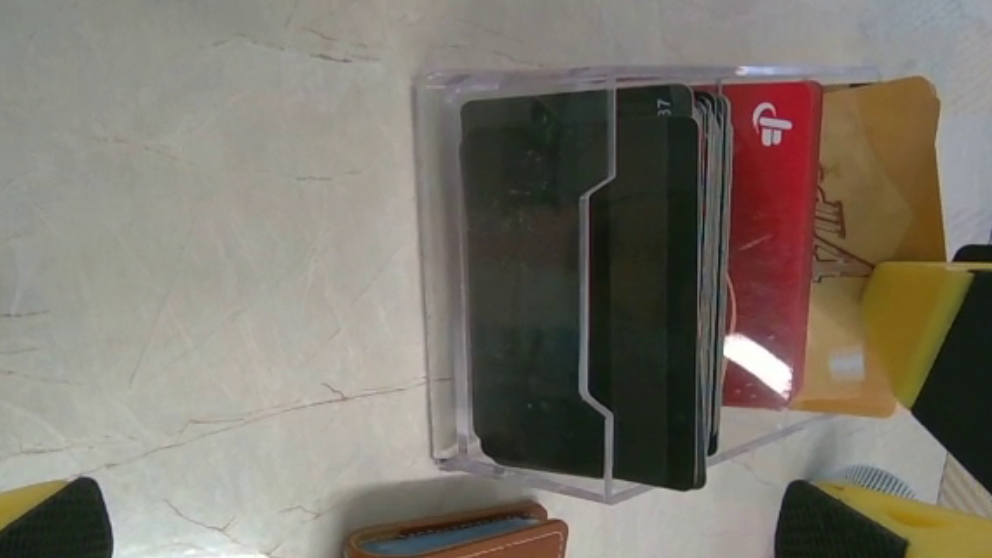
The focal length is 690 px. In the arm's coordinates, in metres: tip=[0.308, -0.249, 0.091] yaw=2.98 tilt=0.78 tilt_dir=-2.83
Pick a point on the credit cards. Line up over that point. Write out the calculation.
Credit cards: at (638, 293)
Where the gripper would land: (216, 394)
Offset right in the picture ≈ 0.079 m
Offset up in the picture ≈ 0.019 m
Picture right, in the arm's axes = (cos(yaw), sin(yaw)) = (cos(2.98), sin(2.98)) = (-0.987, 0.161)
Picture up, in the arm's axes = (-sin(yaw), cos(yaw)) = (-0.161, -0.987)
Move = offset right · picture right + offset up · picture up = 0.079 · (-0.987, 0.161) + 0.019 · (-0.161, -0.987) = (-0.081, -0.006) m
Target = tip + move = (0.308, -0.249) + (-0.081, -0.006) = (0.227, -0.255) m
Distance to move = √((-0.081)² + (-0.006)²) = 0.081 m
Lined up before the move (within 0.02 m)? 0.081 ≥ 0.02, so no
